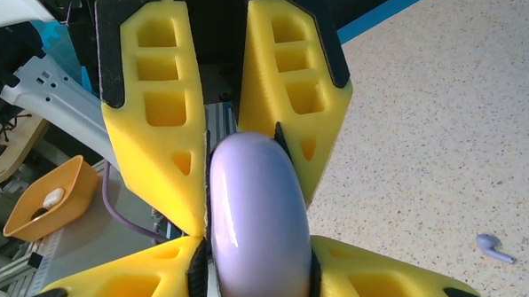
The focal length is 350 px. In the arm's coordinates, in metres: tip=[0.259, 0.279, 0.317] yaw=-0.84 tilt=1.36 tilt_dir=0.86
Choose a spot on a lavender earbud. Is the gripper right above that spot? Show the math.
Lavender earbud: at (492, 246)
Where the gripper would land: (251, 252)
Error right in the picture ≈ 0.085 m
Error up in the picture ≈ 0.123 m
Picture right, in the arm's axes = (cos(yaw), sin(yaw)) = (cos(-0.84), sin(-0.84)) = (0.667, -0.745)
Picture up, in the arm's axes = (-sin(yaw), cos(yaw)) = (0.745, 0.667)
Move = error right × picture right + error up × picture up = 0.085 × (0.667, -0.745) + 0.123 × (0.745, 0.667) = (0.148, 0.019) m
Goal = tip + move = (0.259, 0.279) + (0.148, 0.019) = (0.407, 0.298) m
Length of the move = √(0.148² + 0.019²) = 0.149 m
Lined up (within 0.02 m)? 0.149 ≥ 0.02, so no
